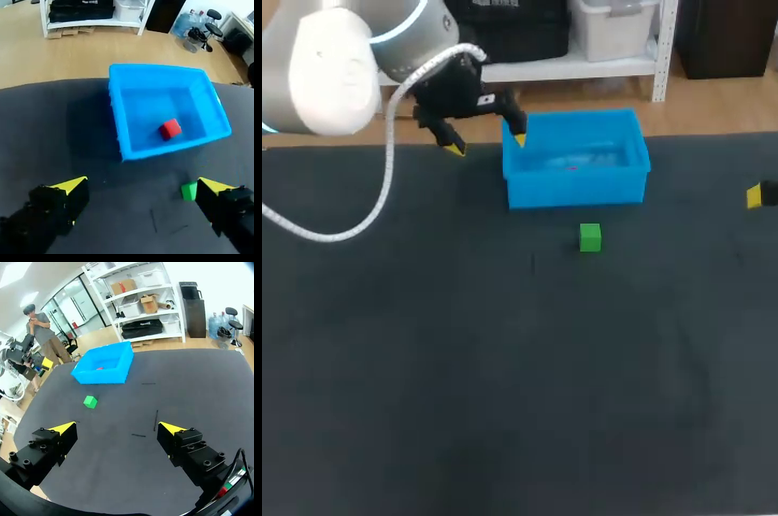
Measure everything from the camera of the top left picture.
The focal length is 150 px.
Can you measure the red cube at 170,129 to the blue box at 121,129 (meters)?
They're about 0.106 meters apart.
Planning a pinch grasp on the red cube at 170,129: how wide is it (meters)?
It's about 0.039 meters across.
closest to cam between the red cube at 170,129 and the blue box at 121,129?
the blue box
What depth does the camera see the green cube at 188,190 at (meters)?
About 0.250 meters from the camera.
